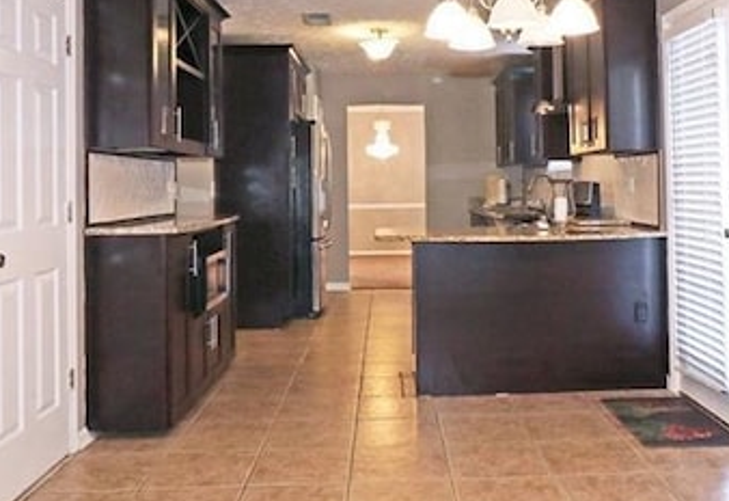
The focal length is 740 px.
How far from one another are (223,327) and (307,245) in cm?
221

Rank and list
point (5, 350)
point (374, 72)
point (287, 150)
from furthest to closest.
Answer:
1. point (374, 72)
2. point (287, 150)
3. point (5, 350)

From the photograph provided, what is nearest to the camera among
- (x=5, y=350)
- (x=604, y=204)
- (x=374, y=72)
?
(x=5, y=350)

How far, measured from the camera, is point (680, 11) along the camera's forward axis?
385 cm

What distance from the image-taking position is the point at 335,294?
857cm

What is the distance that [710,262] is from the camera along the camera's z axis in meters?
3.71

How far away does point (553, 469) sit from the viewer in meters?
3.25

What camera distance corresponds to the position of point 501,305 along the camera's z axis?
4366mm

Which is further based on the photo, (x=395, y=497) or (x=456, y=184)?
(x=456, y=184)

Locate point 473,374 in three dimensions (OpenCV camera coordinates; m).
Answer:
(0.64, 0.71, 4.40)

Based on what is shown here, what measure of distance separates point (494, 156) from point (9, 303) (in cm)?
679

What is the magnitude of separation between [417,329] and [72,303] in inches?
74.0

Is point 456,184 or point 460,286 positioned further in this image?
point 456,184

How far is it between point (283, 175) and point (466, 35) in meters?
3.97

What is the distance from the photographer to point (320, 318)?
23.3ft

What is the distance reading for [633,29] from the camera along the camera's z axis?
4234 mm

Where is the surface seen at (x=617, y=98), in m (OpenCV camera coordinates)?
(1.53, -0.92, 4.30)

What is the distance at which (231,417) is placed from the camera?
163 inches

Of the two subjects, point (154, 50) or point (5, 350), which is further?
point (154, 50)

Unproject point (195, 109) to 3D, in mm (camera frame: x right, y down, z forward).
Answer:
(-1084, -918, 4763)

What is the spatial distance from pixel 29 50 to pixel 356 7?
2648 mm

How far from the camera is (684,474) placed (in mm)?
3156

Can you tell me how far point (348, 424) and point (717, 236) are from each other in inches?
82.8
